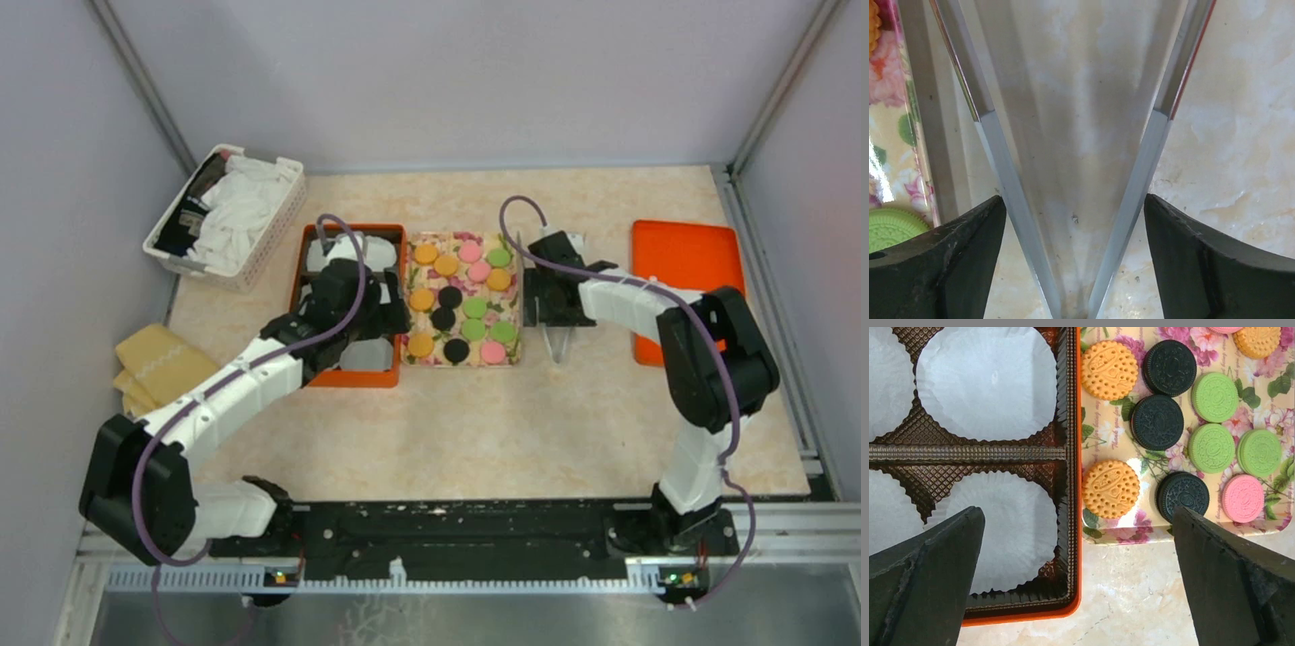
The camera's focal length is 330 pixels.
Operator: How far do I need to slide sideways to line up with the orange box at (899, 452)?
Robot: Left: 10.9 centimetres.
Operator: Please report the left/right offset of the floral tray at (1282, 385) from the gripper.
Robot: Right: 19.5 centimetres.
